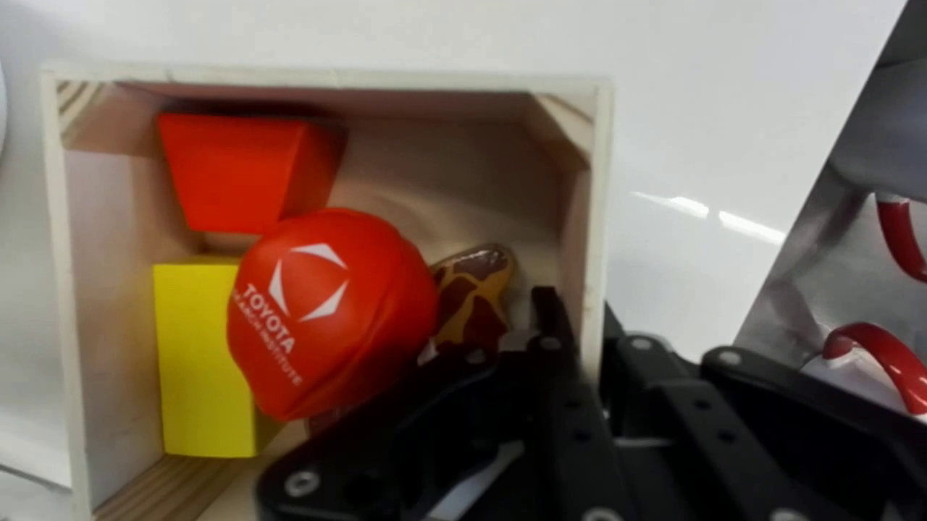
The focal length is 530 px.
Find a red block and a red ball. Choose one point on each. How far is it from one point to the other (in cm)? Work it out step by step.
Red block: at (252, 165), depth ≈ 14.9 cm
Red ball: at (333, 302), depth ≈ 13.7 cm
Difference across the image ≈ 4.5 cm
Depth difference = 14.9 - 13.7 = 1.2 cm
Total distance = √(difference across the image² + depth difference²) = √(4.5² + 1.2²) = 4.7 cm
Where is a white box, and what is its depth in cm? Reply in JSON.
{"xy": [474, 163], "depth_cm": 17.5}
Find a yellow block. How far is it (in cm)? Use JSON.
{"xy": [217, 428], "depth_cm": 16.5}
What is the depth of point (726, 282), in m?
0.18
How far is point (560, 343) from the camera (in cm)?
12.8
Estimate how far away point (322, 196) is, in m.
0.18
